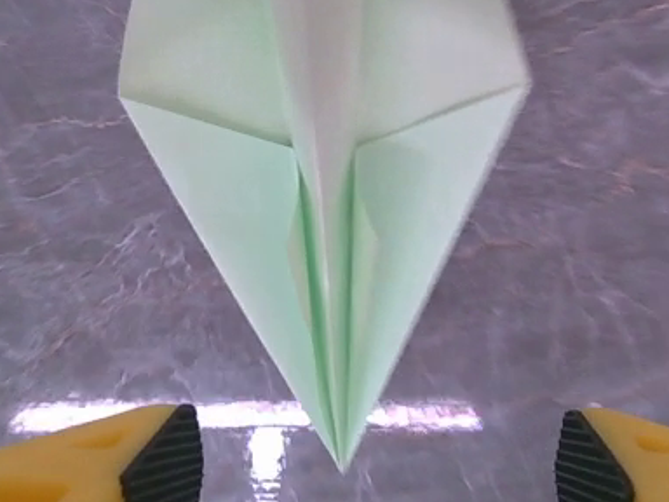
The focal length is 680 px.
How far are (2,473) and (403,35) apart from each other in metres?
0.131

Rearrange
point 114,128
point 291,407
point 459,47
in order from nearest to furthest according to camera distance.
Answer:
point 459,47 < point 114,128 < point 291,407

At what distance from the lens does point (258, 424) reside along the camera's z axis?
218mm

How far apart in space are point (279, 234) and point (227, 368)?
55 mm

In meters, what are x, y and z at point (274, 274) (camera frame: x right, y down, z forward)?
(-0.016, 0.006, 0.185)

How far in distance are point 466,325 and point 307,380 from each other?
0.050m

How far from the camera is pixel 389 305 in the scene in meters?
0.193

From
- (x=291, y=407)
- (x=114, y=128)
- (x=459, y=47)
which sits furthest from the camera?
(x=291, y=407)

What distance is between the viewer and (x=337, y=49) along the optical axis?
0.164m

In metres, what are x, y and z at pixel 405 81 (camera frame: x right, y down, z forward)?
(0.018, -0.044, 0.171)

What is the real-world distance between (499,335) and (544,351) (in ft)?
0.049

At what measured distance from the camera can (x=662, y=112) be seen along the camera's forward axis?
0.184 m

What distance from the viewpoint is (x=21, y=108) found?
19.3 cm

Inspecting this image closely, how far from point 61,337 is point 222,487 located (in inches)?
2.68

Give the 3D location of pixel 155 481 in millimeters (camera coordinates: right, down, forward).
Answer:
(-22, 28, 88)

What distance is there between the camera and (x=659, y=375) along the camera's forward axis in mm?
207

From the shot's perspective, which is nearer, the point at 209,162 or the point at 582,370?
the point at 209,162

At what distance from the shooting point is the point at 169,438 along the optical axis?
0.301ft

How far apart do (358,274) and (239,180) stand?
0.041m

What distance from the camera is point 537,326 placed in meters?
0.204

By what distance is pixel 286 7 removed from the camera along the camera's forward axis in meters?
0.162

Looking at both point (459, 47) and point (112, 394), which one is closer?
point (459, 47)
